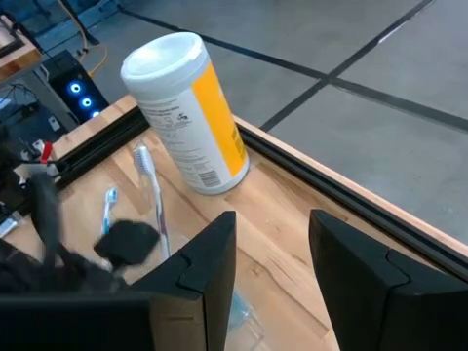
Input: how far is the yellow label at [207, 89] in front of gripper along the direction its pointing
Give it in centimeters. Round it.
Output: I'd say 29 centimeters.
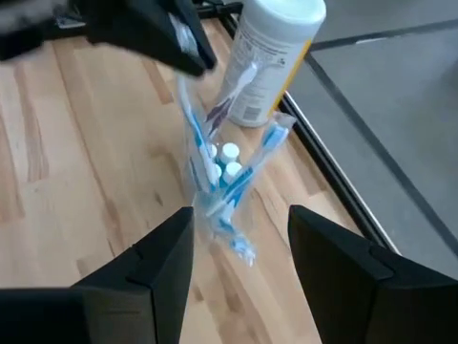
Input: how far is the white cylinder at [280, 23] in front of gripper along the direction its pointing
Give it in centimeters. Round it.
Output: I'd say 33 centimeters.
